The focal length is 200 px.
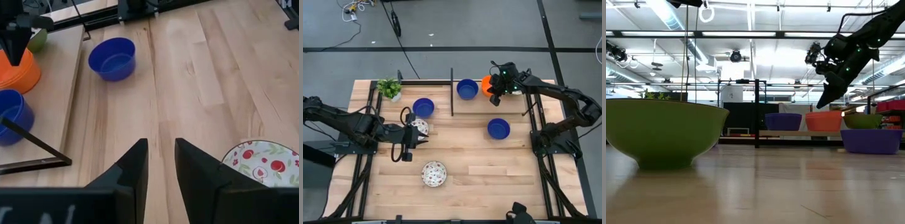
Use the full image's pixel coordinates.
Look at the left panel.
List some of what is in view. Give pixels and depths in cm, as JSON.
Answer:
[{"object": "red-patterned white bowl", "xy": [270, 165], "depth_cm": 30.4}]

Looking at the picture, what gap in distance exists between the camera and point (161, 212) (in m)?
0.322

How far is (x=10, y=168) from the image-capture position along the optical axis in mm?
426

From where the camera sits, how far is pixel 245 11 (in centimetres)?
53.7

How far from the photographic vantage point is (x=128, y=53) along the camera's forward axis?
525 mm

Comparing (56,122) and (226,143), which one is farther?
(56,122)

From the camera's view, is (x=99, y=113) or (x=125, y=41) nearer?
(x=99, y=113)

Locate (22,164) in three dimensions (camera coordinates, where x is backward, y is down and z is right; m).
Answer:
(-0.383, 0.103, -0.247)

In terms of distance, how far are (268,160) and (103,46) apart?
44.0 centimetres

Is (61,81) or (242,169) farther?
(61,81)

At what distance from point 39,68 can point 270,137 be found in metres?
0.537

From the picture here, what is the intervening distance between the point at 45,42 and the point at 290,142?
0.640 meters

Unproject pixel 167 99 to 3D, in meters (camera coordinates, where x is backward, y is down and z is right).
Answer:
(-0.437, -0.026, 0.038)

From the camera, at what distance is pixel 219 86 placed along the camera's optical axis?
42.8 cm

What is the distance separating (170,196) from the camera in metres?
0.330

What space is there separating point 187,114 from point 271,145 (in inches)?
6.28

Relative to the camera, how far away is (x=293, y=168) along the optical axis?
0.279 m

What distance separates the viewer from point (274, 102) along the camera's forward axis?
384 mm
